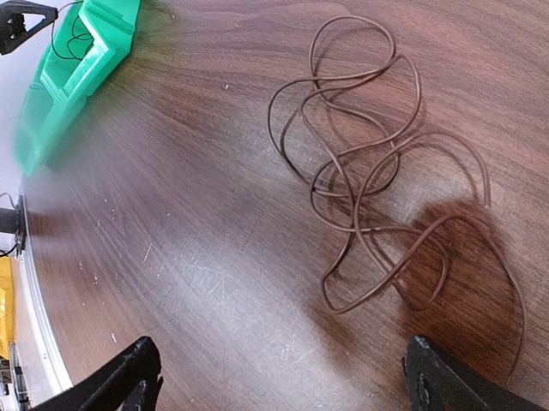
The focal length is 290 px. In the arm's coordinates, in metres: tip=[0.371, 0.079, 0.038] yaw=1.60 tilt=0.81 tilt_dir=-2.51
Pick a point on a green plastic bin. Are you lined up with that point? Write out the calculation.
Green plastic bin: pixel (63, 83)
Where the gripper would land if it went straight down: (317, 341)
Error right in the image ≈ -0.308 m
Error up in the image ≈ 0.254 m
Image right, in the arm's axes = (cos(yaw), sin(yaw)) = (cos(1.60), sin(1.60)) = (-0.029, 1.000)
Image up, in the arm's axes = (-sin(yaw), cos(yaw)) = (-1.000, -0.029)
Move = error right · image right + error up · image up = -0.308 · (-0.029, 1.000) + 0.254 · (-1.000, -0.029) = (-0.245, -0.315) m
Target = tip + move = (0.371, 0.079) + (-0.245, -0.315) = (0.126, -0.236) m
Length of the move = √((-0.245)² + (-0.315)²) = 0.399 m
Lined up (within 0.02 m)? 0.399 ≥ 0.02, so no
